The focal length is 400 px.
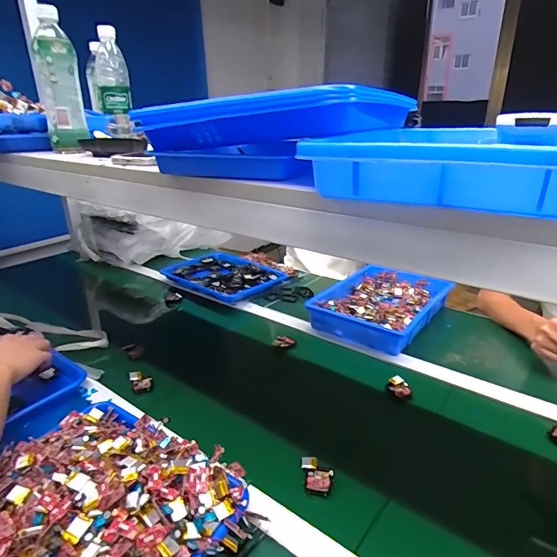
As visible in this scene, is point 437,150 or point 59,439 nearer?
point 437,150

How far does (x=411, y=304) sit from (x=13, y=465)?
846 mm

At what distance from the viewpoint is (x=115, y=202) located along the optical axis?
1.790 ft

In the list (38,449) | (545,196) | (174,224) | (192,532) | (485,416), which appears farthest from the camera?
(174,224)

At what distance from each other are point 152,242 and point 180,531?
985 mm

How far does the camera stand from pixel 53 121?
65.4cm

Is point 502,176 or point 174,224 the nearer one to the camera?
point 502,176

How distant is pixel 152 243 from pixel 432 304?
86.4 cm

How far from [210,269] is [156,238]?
0.233 meters

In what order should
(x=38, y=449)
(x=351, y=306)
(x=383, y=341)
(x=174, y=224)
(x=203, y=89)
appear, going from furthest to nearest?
(x=203, y=89), (x=174, y=224), (x=351, y=306), (x=383, y=341), (x=38, y=449)

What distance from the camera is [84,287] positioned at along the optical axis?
4.811 ft

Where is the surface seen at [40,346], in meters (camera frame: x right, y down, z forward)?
(-0.414, 0.118, 0.703)

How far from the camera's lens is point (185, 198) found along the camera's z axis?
0.439 metres

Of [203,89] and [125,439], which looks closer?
[125,439]

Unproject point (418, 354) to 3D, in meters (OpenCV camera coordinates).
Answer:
(0.291, 0.158, 0.840)

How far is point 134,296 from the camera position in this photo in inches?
53.90

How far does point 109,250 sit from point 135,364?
0.588 metres

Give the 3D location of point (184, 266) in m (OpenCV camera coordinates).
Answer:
(-0.282, -0.036, 1.209)

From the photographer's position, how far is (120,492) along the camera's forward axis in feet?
1.461

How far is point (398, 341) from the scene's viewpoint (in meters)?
0.833

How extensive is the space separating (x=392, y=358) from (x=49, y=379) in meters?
0.674

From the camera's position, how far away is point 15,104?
73.0cm

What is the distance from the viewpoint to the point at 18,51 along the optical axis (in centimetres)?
106.6
